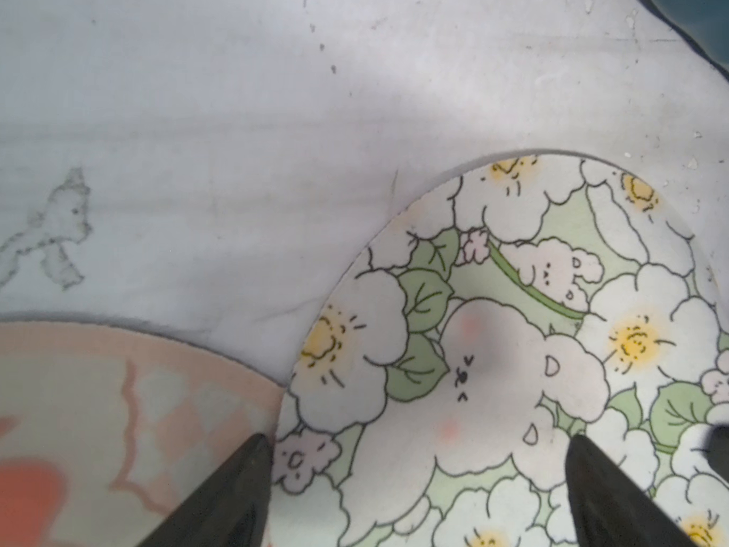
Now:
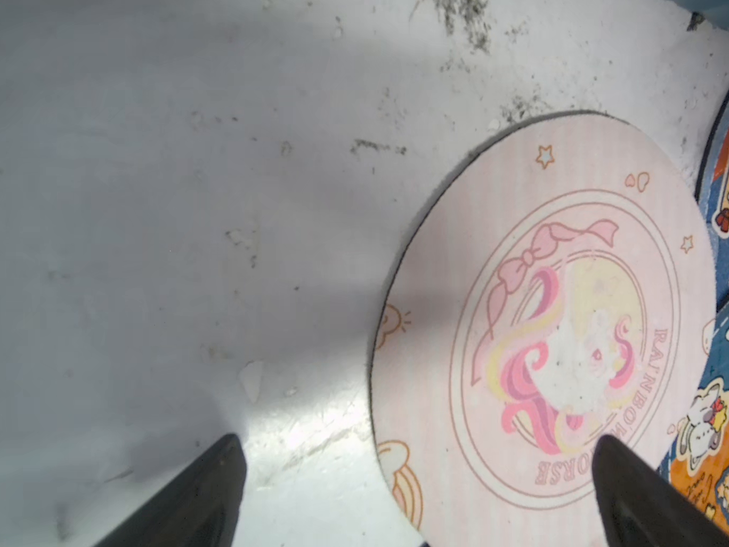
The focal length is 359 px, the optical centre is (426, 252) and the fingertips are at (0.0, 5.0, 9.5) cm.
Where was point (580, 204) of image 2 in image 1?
out of view
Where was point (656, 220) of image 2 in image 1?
out of view
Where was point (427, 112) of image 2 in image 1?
out of view
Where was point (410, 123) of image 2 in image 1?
[719, 278]
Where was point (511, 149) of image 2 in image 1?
out of view
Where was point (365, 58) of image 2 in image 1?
[706, 229]
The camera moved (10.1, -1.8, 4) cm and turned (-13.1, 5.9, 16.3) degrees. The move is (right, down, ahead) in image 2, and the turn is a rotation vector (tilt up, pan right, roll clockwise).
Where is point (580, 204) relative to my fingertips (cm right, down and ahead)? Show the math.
Same point in image 1: out of view, so can't triangulate
Depth ≈ 14.1 cm
Right of the camera ≈ 6.1 cm
Down from the camera ≈ -1.7 cm
Offset = (right, down, depth) - fingertips = (6.1, -1.7, 14.1) - (0.0, 5.0, 9.5) = (6.1, -6.7, 4.6) cm
Would closing now pinch that exact spot? no
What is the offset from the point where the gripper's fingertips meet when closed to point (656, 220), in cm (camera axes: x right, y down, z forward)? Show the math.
Same point in image 1: out of view, so can't triangulate
Depth ≈ 16.2 cm
Right of the camera = (x - centre x) · depth / focal length = (656 - 426) · 16.2 / 359 = 10.4 cm
Down from the camera = (y - centre y) · depth / focal length = (220 - 252) · 16.2 / 359 = -1.4 cm
Offset = (right, down, depth) - fingertips = (10.4, -1.4, 16.2) - (0.0, 5.0, 9.5) = (10.4, -6.4, 6.7) cm
Would closing now pinch that exact spot? no
